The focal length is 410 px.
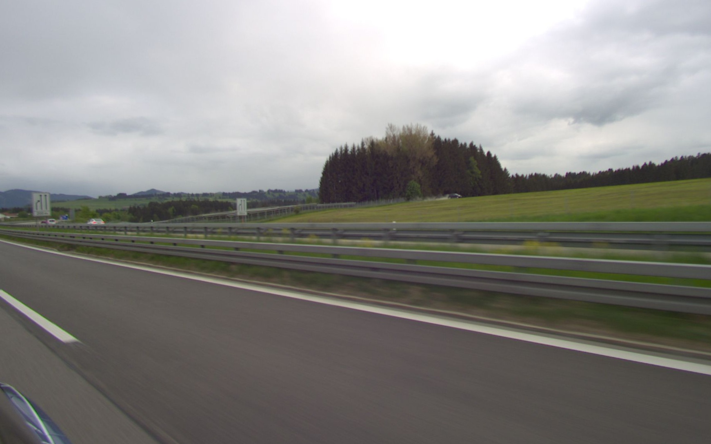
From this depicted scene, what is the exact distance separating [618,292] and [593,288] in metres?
0.27

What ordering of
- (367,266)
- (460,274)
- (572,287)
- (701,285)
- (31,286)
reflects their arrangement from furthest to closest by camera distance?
(31,286) → (367,266) → (460,274) → (572,287) → (701,285)

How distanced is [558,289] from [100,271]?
41.9 ft

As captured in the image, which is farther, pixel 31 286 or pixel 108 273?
pixel 108 273

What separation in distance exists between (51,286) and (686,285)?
12.1 m

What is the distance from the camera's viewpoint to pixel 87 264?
1509 centimetres

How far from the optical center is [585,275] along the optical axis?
6433 millimetres

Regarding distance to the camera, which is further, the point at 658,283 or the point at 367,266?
the point at 367,266

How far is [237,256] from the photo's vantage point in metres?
11.1

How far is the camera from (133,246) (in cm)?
1627

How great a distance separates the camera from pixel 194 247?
14022 mm

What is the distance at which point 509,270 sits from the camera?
19.8ft

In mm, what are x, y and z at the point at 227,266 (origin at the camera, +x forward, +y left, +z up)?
(11291, 3527, -1177)

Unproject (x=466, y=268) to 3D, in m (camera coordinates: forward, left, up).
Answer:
(6.48, -1.78, -0.72)

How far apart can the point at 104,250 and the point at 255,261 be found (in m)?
11.7

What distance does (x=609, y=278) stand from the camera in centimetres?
606

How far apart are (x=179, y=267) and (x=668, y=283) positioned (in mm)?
12033

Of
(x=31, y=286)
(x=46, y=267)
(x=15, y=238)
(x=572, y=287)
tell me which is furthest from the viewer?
(x=15, y=238)

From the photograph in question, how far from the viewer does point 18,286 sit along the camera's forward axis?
9.47 m

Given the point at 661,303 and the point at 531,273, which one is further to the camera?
the point at 531,273

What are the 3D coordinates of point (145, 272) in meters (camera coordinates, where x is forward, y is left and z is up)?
(12.22, 6.23, -1.46)

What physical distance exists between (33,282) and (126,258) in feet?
18.8

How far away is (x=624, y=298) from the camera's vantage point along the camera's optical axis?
5.05m
